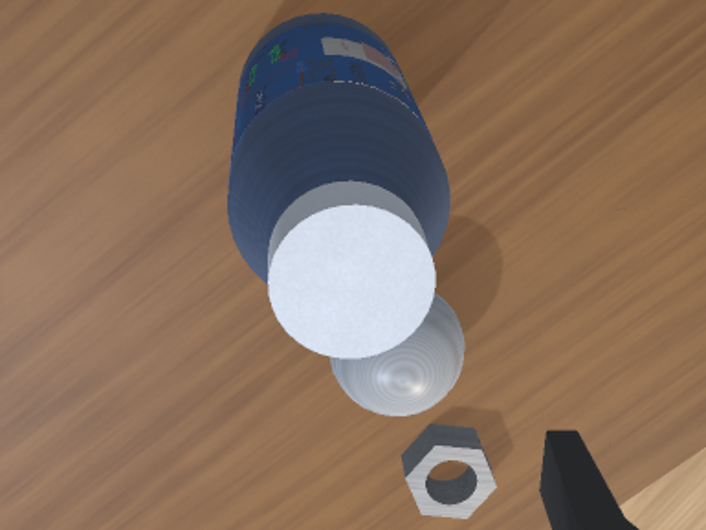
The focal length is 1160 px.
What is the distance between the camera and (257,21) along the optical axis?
0.32 metres

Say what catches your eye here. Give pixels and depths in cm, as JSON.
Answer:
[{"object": "ball", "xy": [408, 367], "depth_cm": 32.2}, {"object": "bottle", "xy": [336, 186], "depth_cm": 21.1}, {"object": "nut", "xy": [448, 492], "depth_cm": 37.8}]

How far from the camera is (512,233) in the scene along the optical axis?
352 millimetres

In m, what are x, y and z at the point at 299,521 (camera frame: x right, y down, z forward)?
(-0.018, 0.085, 0.386)

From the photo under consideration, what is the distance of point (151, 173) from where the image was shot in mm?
336

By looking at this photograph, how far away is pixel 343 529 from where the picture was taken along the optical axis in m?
0.39

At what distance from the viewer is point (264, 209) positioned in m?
0.23

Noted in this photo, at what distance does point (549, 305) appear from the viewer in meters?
0.36

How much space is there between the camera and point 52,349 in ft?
1.17

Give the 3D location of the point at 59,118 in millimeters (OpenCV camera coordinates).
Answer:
(-84, -42, 328)

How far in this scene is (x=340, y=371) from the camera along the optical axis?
0.33 meters
